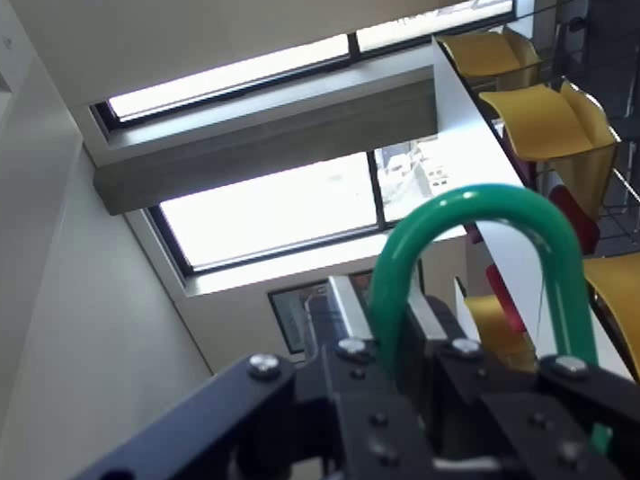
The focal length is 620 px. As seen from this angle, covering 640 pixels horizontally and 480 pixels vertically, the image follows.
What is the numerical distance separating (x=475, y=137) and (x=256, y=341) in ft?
9.547

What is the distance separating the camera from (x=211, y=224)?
453.3cm

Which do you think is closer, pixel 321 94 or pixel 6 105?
pixel 6 105

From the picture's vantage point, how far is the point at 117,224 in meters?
3.949

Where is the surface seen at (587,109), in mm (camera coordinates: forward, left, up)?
(2399, -975, 483)

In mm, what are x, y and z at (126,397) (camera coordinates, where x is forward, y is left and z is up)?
(3357, 1091, -889)

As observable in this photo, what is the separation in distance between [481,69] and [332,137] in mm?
1225

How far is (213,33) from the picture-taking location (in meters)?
3.322

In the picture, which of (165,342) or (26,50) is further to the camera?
(165,342)

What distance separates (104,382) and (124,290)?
0.780 metres

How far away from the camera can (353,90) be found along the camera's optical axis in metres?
3.721

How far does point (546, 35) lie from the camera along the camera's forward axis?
357.3 centimetres

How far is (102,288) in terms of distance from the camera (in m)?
3.442

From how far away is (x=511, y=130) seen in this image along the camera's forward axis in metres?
2.298

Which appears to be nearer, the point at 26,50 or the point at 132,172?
the point at 26,50

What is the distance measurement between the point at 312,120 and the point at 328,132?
130 millimetres

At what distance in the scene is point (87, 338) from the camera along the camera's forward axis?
121.57 inches
